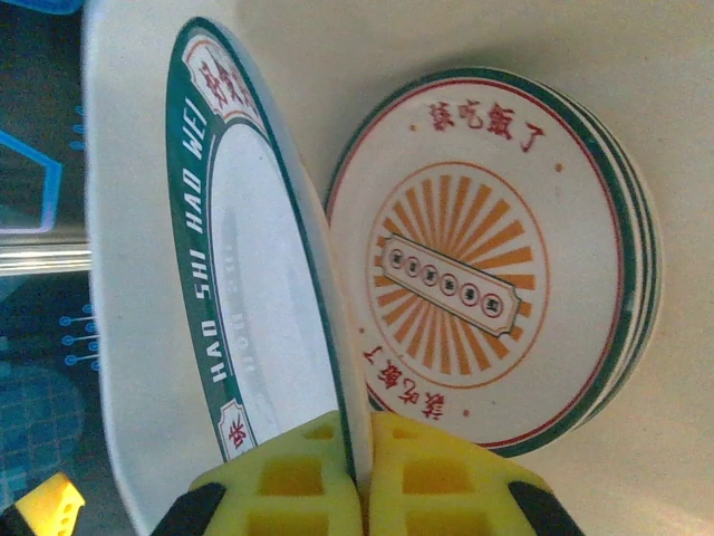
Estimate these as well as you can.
Operator: Which is closer to where the photo was taken from, pixel (403, 477) or pixel (576, 184)?
Robot: Pixel (403, 477)
Operator: How far apart, point to point, are pixel (251, 471) and pixel (403, 477)?
Robot: 0.9 inches
Operator: Which is further into the scene, pixel (251, 471) or pixel (676, 441)?
Robot: Pixel (676, 441)
Operator: Is pixel (117, 140) nearer to the camera than pixel (360, 438), or the other way round?
Robot: Pixel (360, 438)
Operator: What depth would a depth sensor at the camera report for pixel (540, 367)?
Robot: 7.1 inches
